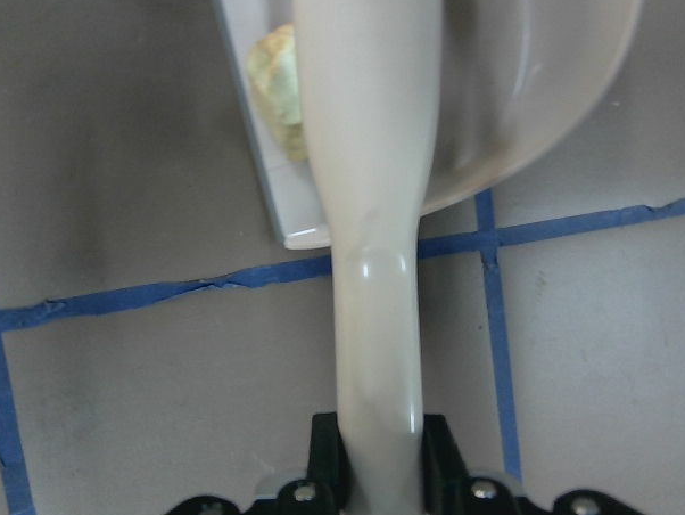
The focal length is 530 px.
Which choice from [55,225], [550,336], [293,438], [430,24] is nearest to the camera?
[430,24]

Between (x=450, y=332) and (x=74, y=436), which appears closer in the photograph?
(x=74, y=436)

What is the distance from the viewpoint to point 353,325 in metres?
0.14

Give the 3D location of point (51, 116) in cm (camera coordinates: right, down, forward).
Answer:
(-12.4, -6.0, 22.4)

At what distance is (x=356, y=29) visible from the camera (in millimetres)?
129

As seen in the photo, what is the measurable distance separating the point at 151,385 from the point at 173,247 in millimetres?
64

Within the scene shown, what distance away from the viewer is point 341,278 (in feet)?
0.46

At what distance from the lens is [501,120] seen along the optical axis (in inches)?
10.57

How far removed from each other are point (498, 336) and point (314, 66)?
194 mm

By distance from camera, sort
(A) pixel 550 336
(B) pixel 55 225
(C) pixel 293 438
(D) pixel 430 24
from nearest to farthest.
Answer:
(D) pixel 430 24 → (B) pixel 55 225 → (C) pixel 293 438 → (A) pixel 550 336

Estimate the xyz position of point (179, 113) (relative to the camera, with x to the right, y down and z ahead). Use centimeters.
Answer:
(-7.3, -6.4, 23.6)

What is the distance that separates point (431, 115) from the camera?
0.14 metres

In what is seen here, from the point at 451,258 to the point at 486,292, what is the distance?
2.7 cm

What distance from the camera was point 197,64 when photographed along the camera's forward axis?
9.31 inches

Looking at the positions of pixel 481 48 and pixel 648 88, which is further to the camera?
pixel 648 88

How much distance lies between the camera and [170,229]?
23.8cm

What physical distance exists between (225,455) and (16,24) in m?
0.21

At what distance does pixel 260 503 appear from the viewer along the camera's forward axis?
10.7cm

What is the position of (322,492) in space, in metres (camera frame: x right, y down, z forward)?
(-0.004, 0.050, 0.111)

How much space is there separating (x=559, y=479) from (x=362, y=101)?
0.843ft

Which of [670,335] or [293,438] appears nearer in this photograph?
[293,438]

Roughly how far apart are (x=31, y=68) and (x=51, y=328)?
0.364 feet

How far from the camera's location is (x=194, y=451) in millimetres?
245
